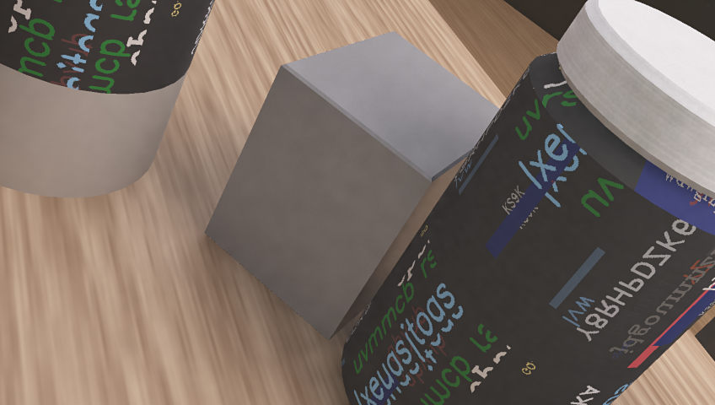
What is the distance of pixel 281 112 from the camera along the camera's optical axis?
0.717 feet

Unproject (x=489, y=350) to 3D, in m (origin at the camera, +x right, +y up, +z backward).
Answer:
(0.031, -0.035, -0.180)

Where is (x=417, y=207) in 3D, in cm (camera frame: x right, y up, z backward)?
(1.6, -0.1, -21.0)

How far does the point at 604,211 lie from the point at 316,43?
0.264m

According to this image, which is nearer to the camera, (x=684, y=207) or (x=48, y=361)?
(x=684, y=207)

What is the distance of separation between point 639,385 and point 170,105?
202 millimetres

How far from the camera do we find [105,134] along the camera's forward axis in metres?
0.225

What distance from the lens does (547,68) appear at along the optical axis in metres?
0.174

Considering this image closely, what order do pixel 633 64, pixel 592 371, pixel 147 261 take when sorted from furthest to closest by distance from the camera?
pixel 147 261
pixel 592 371
pixel 633 64

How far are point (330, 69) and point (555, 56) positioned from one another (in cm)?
6.9

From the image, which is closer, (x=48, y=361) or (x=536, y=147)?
(x=536, y=147)

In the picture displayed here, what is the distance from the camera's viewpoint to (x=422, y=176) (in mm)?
203

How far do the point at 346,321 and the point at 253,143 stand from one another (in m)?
0.063

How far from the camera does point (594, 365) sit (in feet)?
0.576

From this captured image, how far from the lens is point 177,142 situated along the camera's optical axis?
28.0 cm

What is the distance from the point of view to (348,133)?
0.210 meters

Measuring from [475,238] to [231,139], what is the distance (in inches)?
5.70

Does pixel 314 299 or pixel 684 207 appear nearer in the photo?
pixel 684 207

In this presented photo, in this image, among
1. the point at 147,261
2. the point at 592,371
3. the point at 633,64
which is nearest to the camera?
the point at 633,64

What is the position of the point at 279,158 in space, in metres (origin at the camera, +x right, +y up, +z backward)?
(-0.023, 0.013, -0.224)

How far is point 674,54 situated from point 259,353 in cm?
13.5

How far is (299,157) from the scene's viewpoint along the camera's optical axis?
0.723ft

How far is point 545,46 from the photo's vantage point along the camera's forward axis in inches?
131.30
